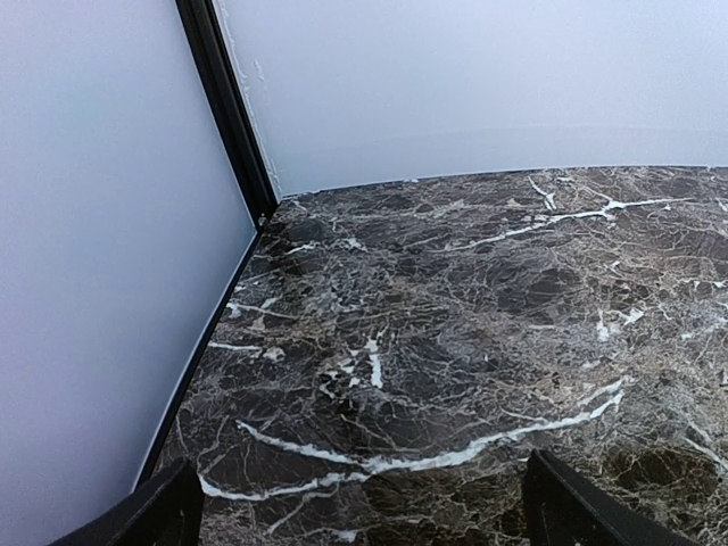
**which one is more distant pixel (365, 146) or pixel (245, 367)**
Pixel (365, 146)

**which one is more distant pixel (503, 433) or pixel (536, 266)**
Pixel (536, 266)

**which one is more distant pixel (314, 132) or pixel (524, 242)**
Pixel (314, 132)

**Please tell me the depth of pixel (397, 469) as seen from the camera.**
18.0 cm

